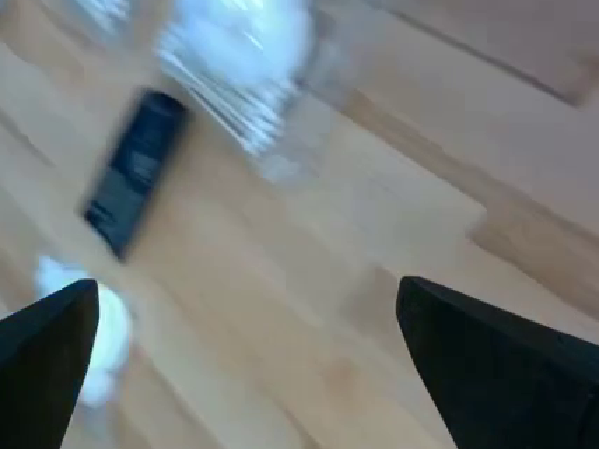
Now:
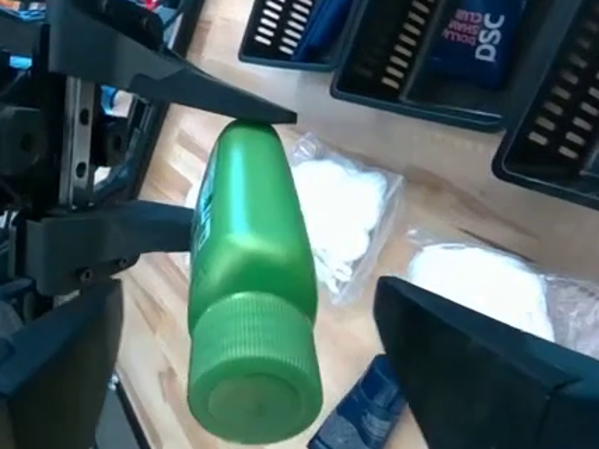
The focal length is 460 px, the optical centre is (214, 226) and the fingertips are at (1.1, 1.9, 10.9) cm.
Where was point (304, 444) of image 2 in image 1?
[79, 215]
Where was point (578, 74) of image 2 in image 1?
out of view
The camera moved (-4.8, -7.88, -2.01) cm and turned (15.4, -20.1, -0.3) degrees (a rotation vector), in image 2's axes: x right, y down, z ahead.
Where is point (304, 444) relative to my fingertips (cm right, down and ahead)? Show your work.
In image 1: (79, 215)
Lens distortion: small
Without the rotation = (79, 215) rotated by (-15.4, 20.1, 0.3) degrees = (243, 340)
Parallax in y = 340 - 444 = -104 px
Pixels from centre = 340 - 226 = 114 px
Depth = (focal length · move down - pixels from centre · move ahead) / parallax = (460 · (-7.88) - 114 · (-2.01)) / (-104) = (-3624.8 - (-229.14)) / (-104) = -3395.66 / (-104) = 32.7 cm
Right of the camera = (x - centre x) · depth / focal length = (304 - 214) · 32.7 / 460 = 6.4 cm
Down from the camera = (y - centre y) · depth / focal length = (444 - 226) · 32.7 / 460 = 15.5 cm
Offset = (right, down, depth) - fingertips = (6.4, 15.5, 32.7) - (1.1, 1.9, 10.9) = (5.3, 13.6, 21.8) cm
Between the fingers? no
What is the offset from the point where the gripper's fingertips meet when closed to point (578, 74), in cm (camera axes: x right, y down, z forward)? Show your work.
In image 1: out of view, so can't triangulate
Estimated depth ≈ 19.8 cm
Right of the camera ≈ 15.9 cm
Down from the camera ≈ -6.6 cm
Offset = (right, down, depth) - fingertips = (15.9, -6.6, 19.8) - (1.1, 1.9, 10.9) = (14.8, -8.5, 8.9) cm
Between the fingers? no
